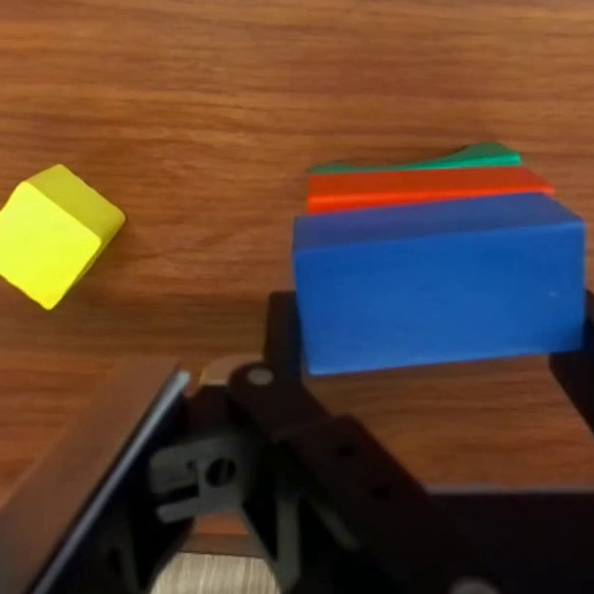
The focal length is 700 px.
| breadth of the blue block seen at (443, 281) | 1.5 in |
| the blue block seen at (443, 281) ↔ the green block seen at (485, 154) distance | 3.1 in |
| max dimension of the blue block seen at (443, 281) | 2.4 in |
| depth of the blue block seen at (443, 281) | 5.9 in |
